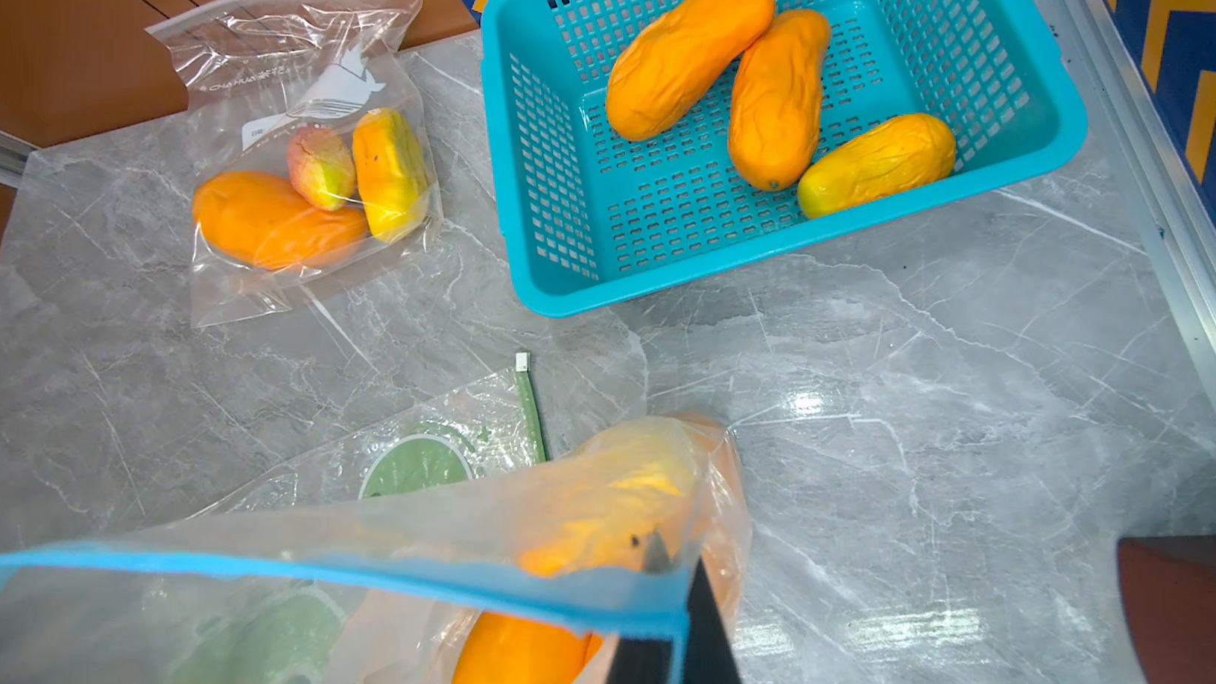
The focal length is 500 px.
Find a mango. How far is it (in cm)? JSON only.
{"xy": [318, 156], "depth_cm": 42.5}
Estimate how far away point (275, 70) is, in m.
0.528
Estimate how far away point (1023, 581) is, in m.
0.315
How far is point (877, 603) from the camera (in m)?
0.326
